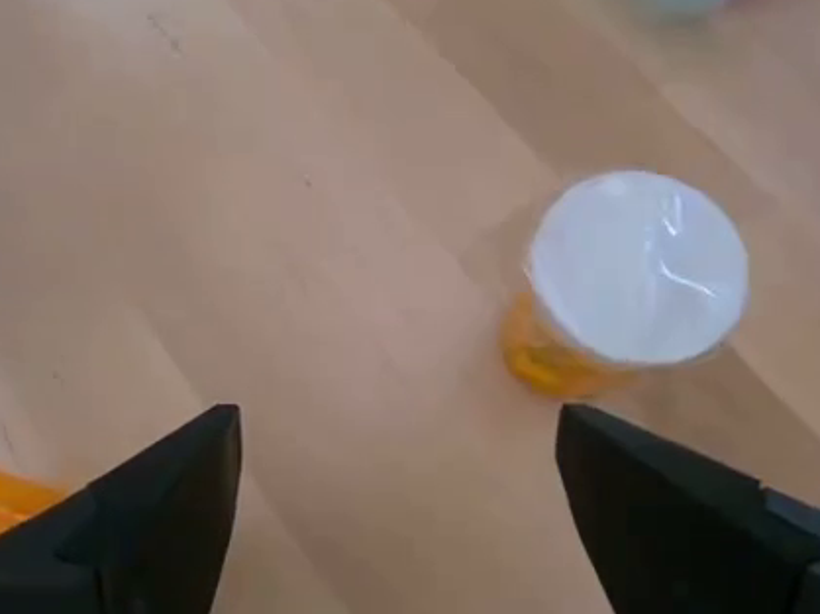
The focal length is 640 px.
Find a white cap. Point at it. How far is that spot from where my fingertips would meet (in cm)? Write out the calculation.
Where the fingertips would meet: at (404, 434), depth ≈ 10.9 cm
White cap: at (638, 261), depth ≈ 13.6 cm
Forward = object depth − fingertip depth = 13.6 − 10.9 = 2.7 cm
Right of the fingertips ≈ 5.3 cm
Down from the fingertips ≈ -3.2 cm
Straight-line distance = √(forward² + right² + down²) = √(2.7² + 5.3² + (-3.2)²) = 6.8 cm
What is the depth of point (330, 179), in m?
0.225
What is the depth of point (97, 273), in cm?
22.1
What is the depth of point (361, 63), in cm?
23.6
